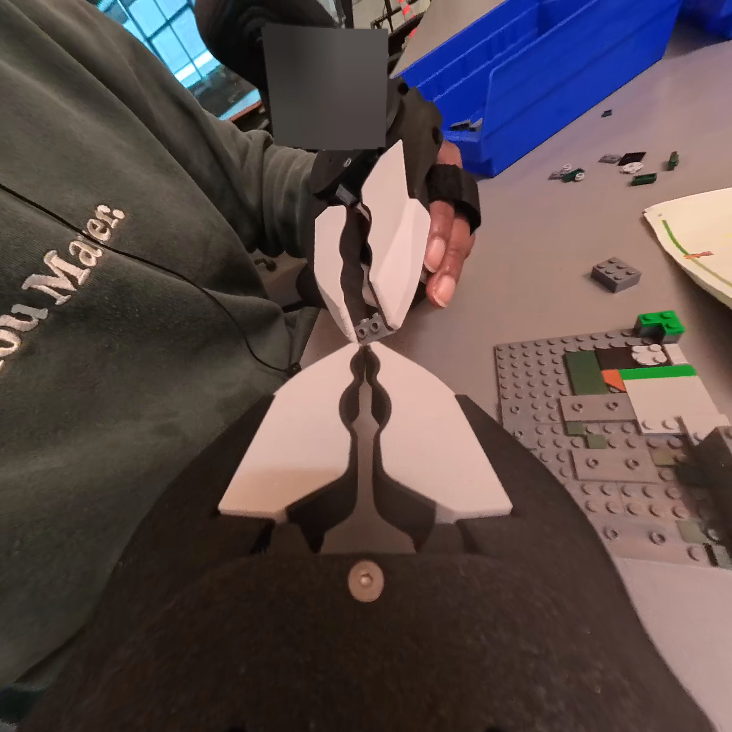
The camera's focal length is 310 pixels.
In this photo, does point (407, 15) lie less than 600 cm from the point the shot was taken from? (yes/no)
Yes.
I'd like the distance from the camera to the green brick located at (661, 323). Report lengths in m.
0.175 m.
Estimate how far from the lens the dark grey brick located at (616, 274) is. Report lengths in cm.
21.1 cm.
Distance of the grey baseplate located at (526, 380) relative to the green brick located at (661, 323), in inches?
3.0 in.
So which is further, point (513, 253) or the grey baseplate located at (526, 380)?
Point (513, 253).
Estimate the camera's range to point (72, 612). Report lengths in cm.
15.4 cm.
